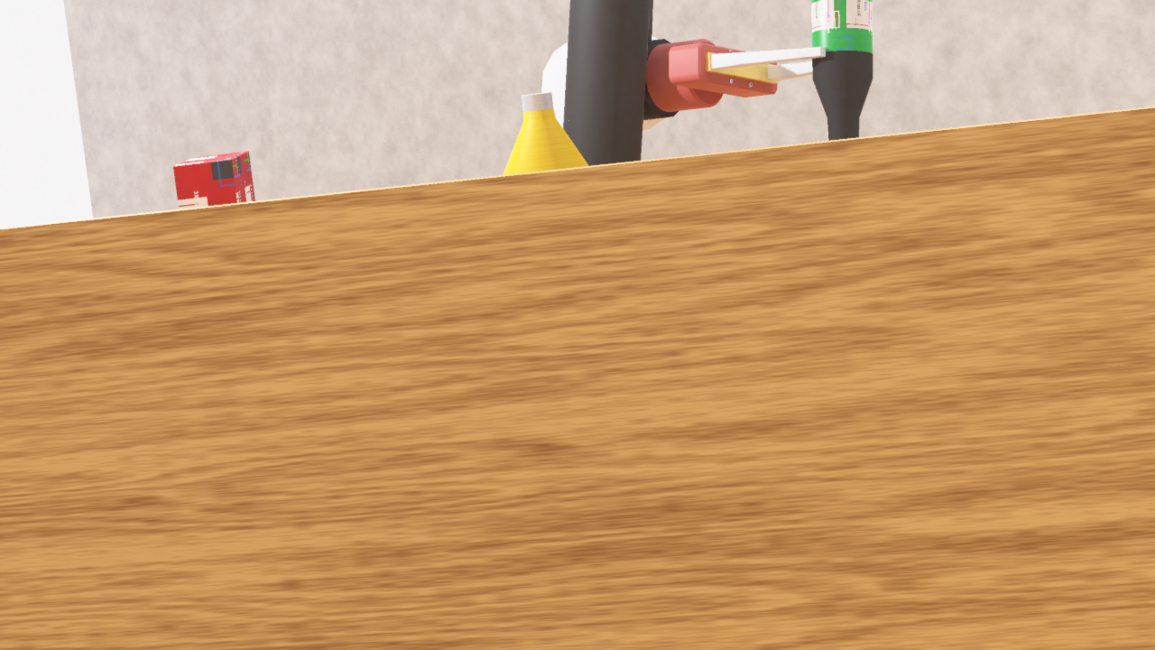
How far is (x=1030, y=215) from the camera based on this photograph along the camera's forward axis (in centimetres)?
196.1

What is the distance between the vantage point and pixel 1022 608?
6.559 feet

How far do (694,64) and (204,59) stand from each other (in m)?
4.928

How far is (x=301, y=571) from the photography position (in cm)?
212.4

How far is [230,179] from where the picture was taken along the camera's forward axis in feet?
8.692

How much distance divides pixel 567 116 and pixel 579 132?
1.03 inches

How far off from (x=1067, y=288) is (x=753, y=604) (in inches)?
13.03

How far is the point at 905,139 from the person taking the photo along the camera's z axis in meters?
1.974

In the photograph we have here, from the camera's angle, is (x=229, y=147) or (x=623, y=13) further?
(x=229, y=147)

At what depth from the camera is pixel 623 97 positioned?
2797mm

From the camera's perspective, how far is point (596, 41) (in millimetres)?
2784

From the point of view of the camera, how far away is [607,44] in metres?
2.782

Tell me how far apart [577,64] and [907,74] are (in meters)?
3.184

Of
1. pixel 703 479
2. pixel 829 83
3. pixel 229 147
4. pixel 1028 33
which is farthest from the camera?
pixel 229 147

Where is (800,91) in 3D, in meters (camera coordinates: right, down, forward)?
(0.497, -0.519, 6.101)

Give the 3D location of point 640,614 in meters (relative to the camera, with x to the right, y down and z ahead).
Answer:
(0.047, 0.218, 2.066)

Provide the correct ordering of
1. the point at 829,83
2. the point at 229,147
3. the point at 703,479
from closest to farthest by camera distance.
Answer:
the point at 703,479 → the point at 829,83 → the point at 229,147

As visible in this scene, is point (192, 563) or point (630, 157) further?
point (630, 157)

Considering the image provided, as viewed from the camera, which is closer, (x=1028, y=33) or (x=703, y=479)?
(x=703, y=479)

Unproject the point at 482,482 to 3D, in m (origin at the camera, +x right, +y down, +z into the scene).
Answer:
(-0.072, 0.119, 2.081)

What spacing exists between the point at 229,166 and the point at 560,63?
0.400 metres

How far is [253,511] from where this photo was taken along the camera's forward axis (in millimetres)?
2126

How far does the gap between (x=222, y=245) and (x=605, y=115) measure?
770mm
